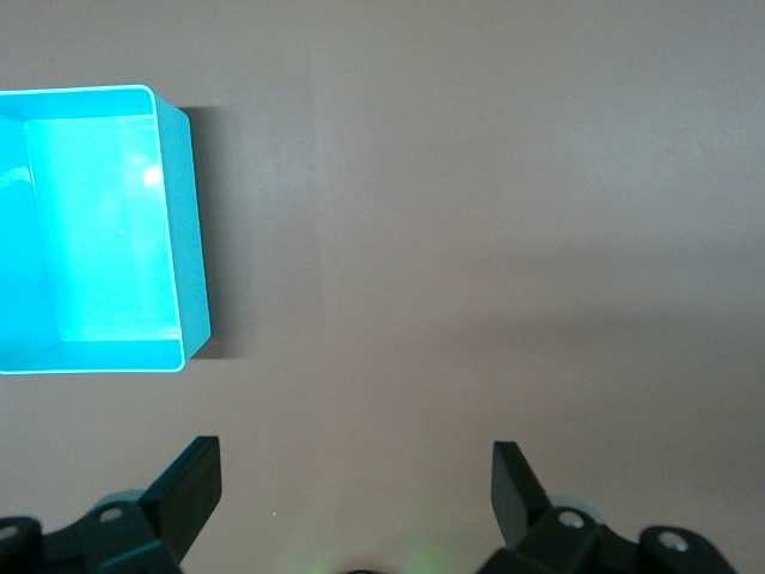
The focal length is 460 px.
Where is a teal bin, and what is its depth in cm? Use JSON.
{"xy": [104, 293], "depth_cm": 63.7}
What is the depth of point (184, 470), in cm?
12.7
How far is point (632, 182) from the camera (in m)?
0.579
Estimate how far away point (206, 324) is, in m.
0.623
